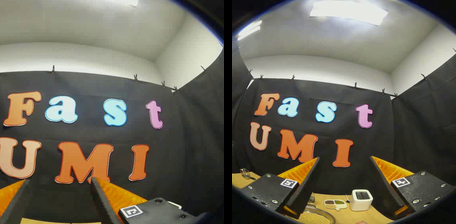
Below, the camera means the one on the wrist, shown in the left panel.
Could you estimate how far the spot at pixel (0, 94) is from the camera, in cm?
I'd estimate 67.2 centimeters.
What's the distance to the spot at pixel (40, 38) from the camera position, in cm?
148.0 centimeters, roughly.
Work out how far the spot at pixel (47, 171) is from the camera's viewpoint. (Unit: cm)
I'd estimate 58.2 centimeters.
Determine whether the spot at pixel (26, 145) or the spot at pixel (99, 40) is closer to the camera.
Should be the spot at pixel (26, 145).
